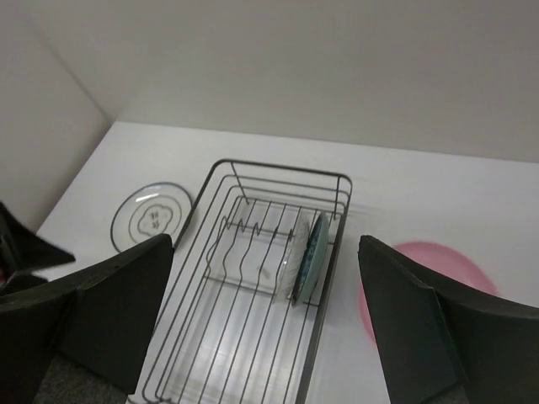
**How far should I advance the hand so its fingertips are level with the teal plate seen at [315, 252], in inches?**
5.9 inches ahead.

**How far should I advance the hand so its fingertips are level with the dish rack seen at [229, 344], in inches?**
3.1 inches ahead.

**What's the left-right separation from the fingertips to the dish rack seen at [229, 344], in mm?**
70 millimetres left, approximately.

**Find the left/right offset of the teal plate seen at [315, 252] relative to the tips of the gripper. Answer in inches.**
2.2 inches right, approximately.

